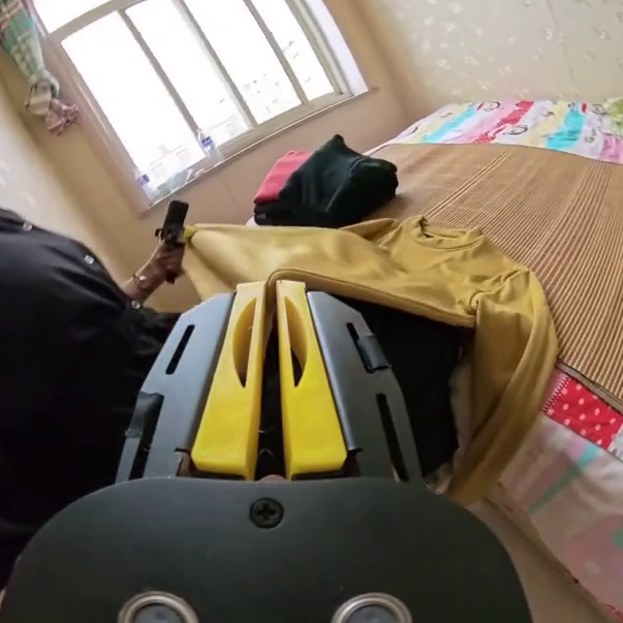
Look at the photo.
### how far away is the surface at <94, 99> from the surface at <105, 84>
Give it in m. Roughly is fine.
0.14 m

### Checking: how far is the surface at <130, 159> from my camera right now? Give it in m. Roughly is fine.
1.46 m

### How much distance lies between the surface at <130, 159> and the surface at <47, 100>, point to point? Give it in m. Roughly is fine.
0.68 m

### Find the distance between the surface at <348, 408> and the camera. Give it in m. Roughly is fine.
0.07 m

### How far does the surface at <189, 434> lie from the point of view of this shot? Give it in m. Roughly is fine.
0.06 m

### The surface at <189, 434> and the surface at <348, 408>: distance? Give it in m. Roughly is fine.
0.04 m

